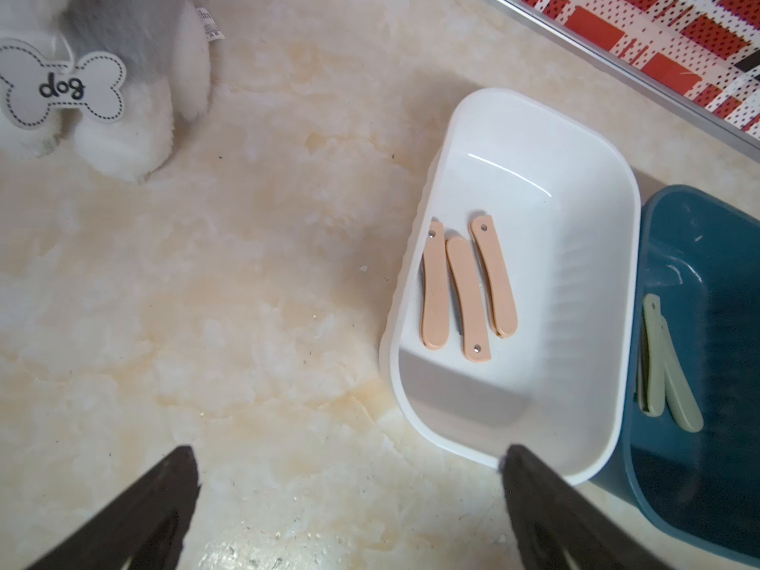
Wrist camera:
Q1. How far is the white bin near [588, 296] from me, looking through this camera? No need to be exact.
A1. 10 inches

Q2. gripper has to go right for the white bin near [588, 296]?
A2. yep

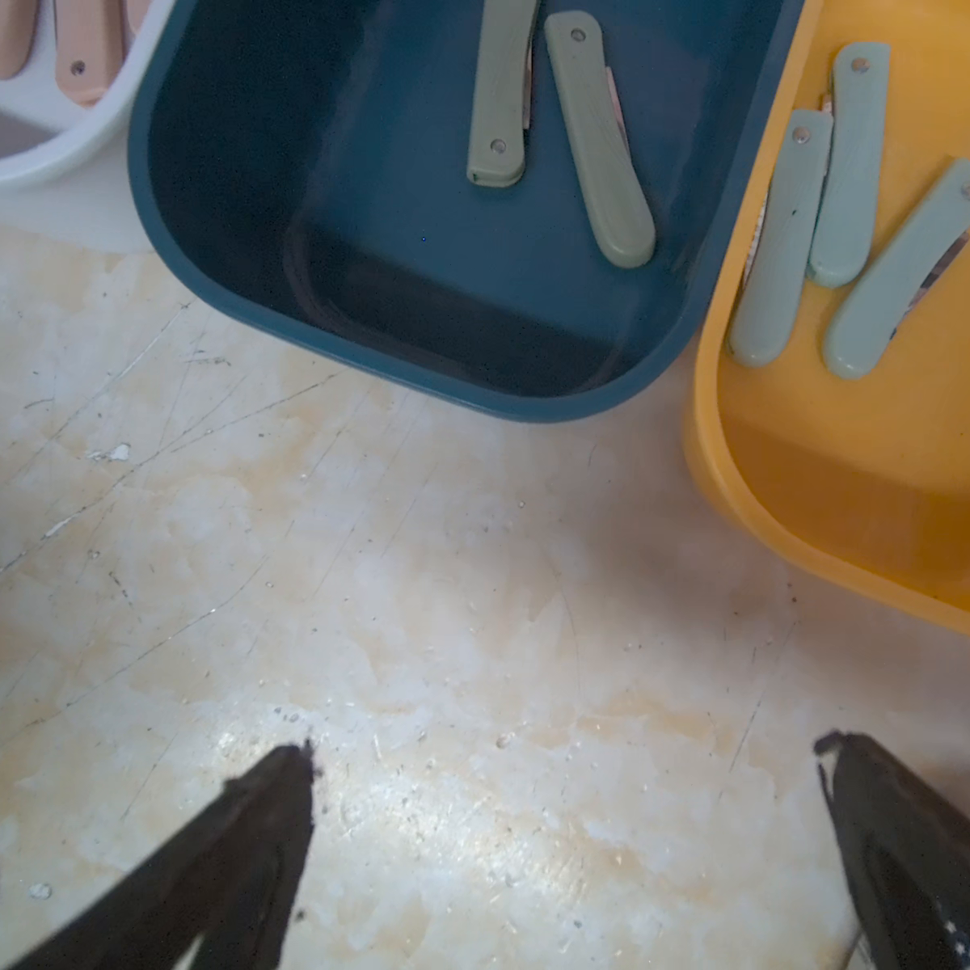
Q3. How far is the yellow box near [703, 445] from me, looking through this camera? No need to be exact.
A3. 6 inches

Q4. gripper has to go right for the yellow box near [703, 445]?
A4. yep

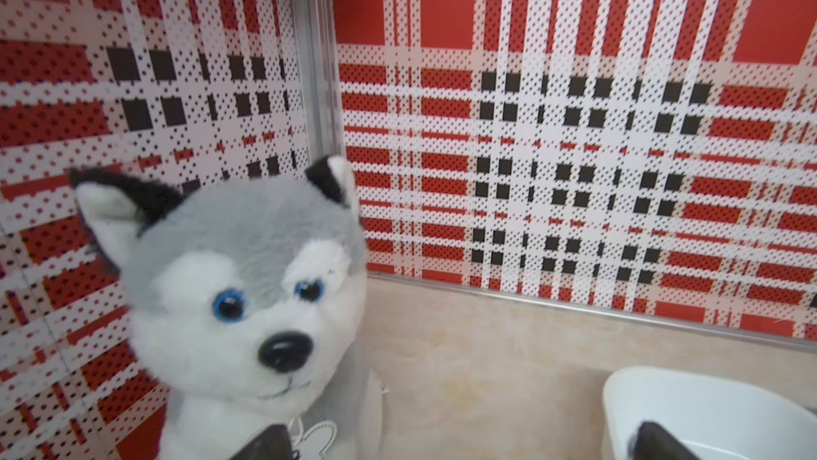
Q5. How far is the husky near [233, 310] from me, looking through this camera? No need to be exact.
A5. 6 inches

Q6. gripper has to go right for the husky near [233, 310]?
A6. nope

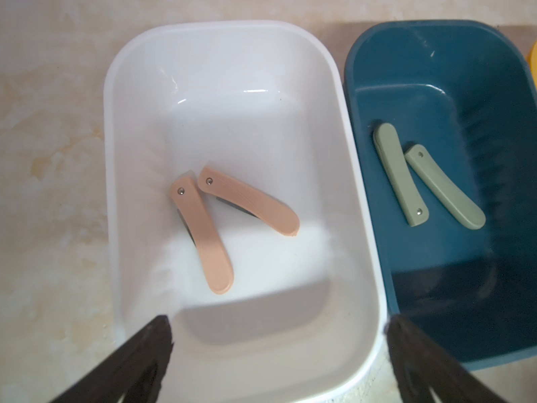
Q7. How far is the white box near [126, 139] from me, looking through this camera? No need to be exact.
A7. 6 inches

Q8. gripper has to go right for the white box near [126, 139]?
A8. nope

